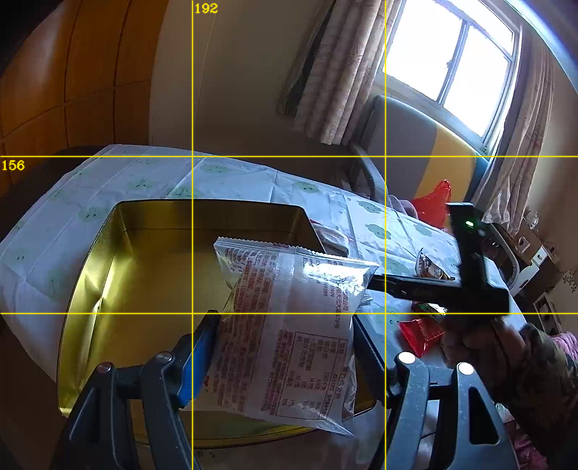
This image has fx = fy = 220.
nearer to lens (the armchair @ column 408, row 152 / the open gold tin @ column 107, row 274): The open gold tin.
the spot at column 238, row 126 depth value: 1249 mm.
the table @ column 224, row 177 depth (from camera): 433 mm.
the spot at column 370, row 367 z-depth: 78 mm.
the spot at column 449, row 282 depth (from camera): 158 mm.
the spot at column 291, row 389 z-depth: 87 mm.
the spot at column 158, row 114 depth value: 1198 mm.
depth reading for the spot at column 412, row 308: 309 mm.
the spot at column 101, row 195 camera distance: 313 mm.
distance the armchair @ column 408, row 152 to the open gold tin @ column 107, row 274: 1296 mm.
